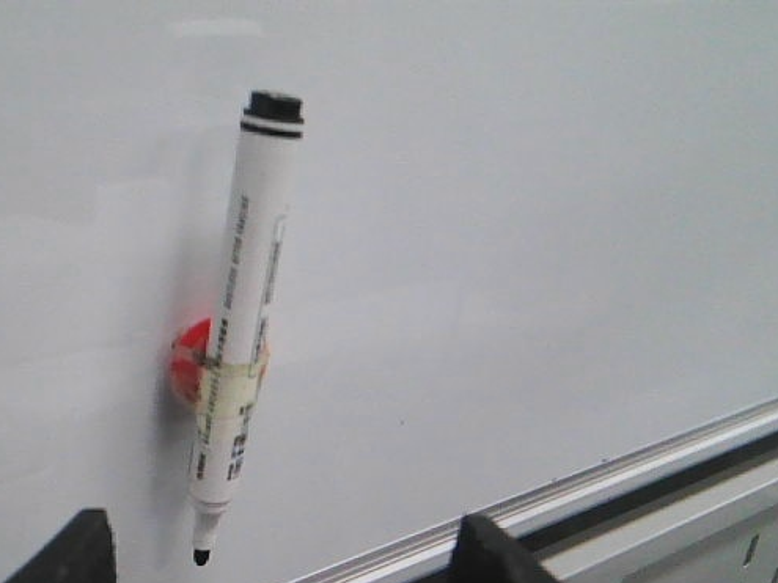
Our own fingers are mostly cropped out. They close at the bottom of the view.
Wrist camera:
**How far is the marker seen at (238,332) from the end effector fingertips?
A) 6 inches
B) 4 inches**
B

